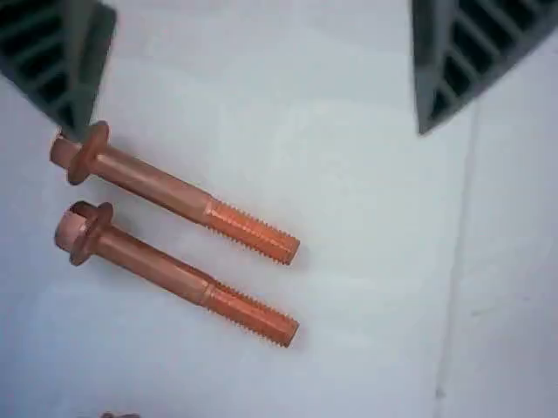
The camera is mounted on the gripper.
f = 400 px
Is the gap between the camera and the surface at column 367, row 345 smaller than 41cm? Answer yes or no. Yes.
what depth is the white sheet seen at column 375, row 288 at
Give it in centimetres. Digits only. 25.4
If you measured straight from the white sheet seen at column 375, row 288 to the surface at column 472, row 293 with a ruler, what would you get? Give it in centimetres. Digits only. 6.4
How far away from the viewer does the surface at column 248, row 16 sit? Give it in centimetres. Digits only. 24.3
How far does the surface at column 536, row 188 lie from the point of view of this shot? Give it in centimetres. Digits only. 25.8
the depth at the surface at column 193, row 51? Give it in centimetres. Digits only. 24.2
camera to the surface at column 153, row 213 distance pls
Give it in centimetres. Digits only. 24.2
